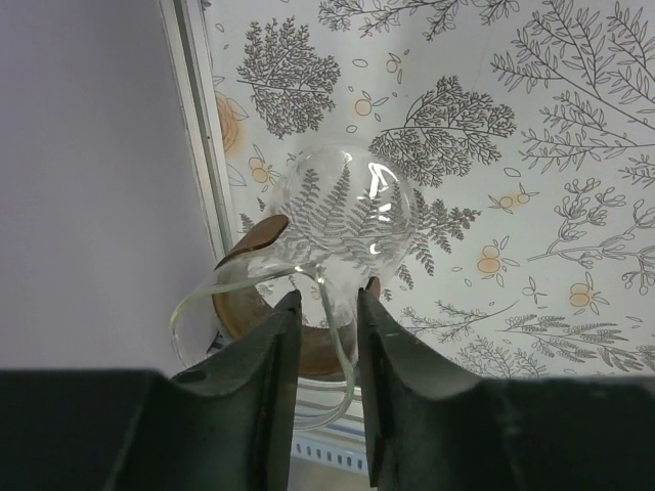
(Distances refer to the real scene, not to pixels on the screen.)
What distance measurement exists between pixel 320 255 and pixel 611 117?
0.180 meters

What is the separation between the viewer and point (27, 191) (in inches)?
7.82

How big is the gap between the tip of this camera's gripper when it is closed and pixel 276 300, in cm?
17.0

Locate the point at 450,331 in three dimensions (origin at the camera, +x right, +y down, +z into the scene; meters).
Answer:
(0.083, 0.060, 0.283)

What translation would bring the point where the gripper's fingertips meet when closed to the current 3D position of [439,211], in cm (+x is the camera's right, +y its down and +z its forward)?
(6.5, -4.1, 8.9)

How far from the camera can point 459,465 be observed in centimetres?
4.3

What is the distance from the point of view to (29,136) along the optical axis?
0.196 meters

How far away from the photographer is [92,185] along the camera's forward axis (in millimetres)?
234

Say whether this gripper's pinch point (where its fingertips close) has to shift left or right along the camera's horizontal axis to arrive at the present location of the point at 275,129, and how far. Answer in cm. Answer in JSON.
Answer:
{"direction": "left", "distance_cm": 3.3}

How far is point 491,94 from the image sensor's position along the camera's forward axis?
0.198 m

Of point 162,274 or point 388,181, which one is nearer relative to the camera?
point 388,181

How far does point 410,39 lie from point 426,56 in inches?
0.44

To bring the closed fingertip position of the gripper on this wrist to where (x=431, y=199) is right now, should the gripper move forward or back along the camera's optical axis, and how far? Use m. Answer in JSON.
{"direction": "forward", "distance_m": 0.087}

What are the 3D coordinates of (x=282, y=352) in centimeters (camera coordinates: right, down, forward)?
(-1.2, 2.4, 9.2)

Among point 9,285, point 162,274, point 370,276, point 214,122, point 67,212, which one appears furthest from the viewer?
point 162,274

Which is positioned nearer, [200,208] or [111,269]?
[111,269]

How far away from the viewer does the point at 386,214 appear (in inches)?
9.82

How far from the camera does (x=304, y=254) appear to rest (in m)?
0.280

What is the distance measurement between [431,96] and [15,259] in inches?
8.87

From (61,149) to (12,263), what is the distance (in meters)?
0.064

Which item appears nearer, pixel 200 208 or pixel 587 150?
pixel 587 150

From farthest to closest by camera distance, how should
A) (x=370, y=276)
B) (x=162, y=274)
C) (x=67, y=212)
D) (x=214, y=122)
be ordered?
1. (x=162, y=274)
2. (x=370, y=276)
3. (x=214, y=122)
4. (x=67, y=212)

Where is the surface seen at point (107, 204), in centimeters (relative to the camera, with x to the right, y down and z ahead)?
(-14.0, -2.6, 24.7)

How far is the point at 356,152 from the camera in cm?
23.4

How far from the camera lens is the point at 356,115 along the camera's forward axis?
22.3cm

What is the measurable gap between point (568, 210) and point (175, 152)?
0.838 feet

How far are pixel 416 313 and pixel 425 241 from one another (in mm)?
59
